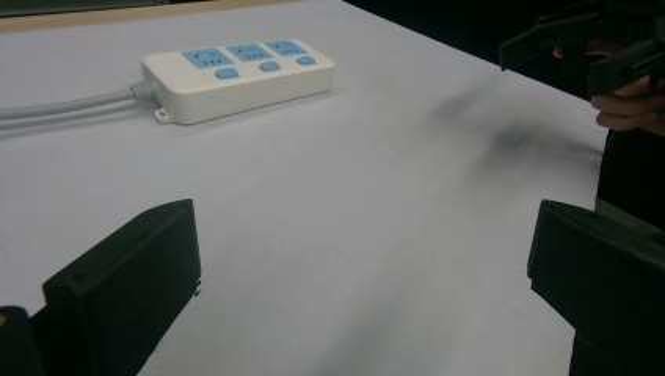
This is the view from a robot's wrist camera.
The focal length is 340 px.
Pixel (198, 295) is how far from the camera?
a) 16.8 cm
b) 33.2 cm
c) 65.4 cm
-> a) 16.8 cm
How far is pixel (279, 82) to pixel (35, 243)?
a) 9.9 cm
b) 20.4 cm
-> b) 20.4 cm
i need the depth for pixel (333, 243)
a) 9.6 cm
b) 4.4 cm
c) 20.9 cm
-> c) 20.9 cm
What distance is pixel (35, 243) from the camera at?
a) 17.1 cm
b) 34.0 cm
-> a) 17.1 cm
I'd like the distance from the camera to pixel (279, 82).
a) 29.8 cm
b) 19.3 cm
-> a) 29.8 cm
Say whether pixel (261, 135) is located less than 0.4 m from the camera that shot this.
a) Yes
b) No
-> a) Yes
